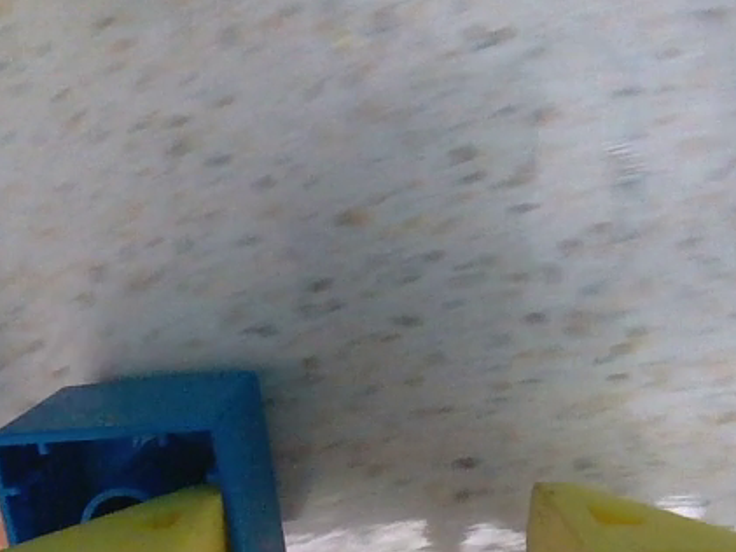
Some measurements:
Prompt: How long is a straight line from the fingertips to the hollow blue brick at (144, 451) in centimetres? A rough figure will do. Reply in plain English.
Response: Close to 4 centimetres.

